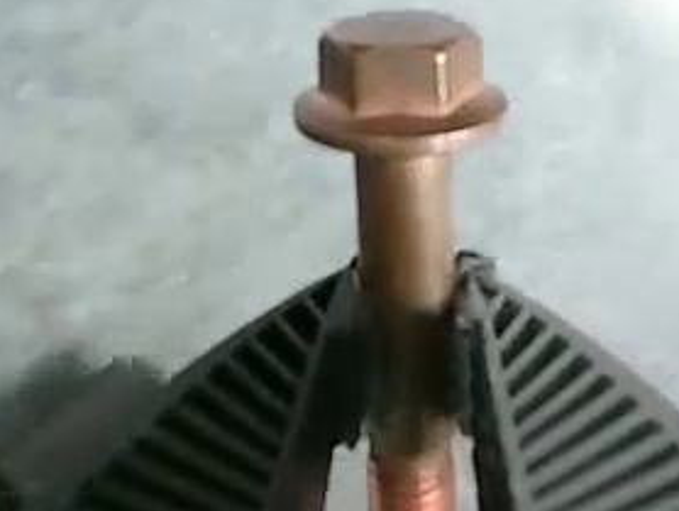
Let me know the depth of pixel <438, 414>. Answer in metres. Round it. Number only.
=> 0.12
Has pixel <411, 284> got more than 0.2 metres of space between it and the camera?
=> no
Which of pixel <472, 59> and pixel <157, 196> is the camera farther from?
=> pixel <157, 196>
For this image, determine the depth of pixel <274, 451>. Answer in metres. Round it. Number only.
=> 0.10
How far does pixel <125, 473> lie from the point of view of this shot? Answer in metres. Round it. Number only.
=> 0.09
Quick one: depth of pixel <274, 89>? Answer in metres. Round it. Number only.
=> 0.27
